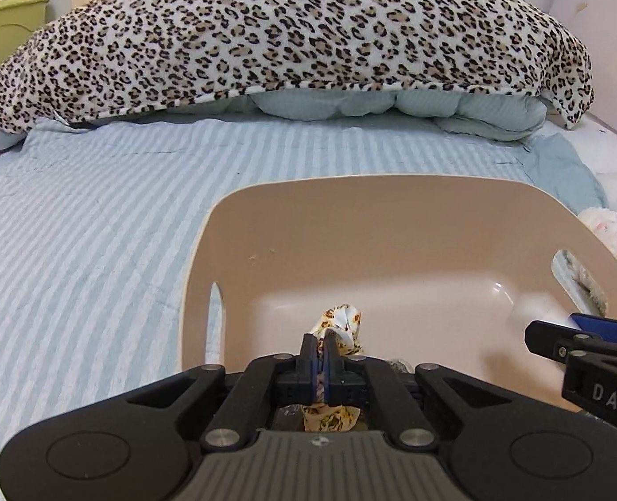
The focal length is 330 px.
The spot at (245, 123) is at a depth of 58.1 centimeters.
Along the optical axis, the spot at (70, 298) is offset behind the spot at (536, 339) by 13.3 centimeters.
Measured from the camera, the farther of the spot at (249, 187) and the spot at (351, 142) is the spot at (351, 142).
From the lens, the spot at (319, 437) is about 5.9 centimeters away.
The spot at (306, 120) lies at roughly 62.8 centimeters from the camera.
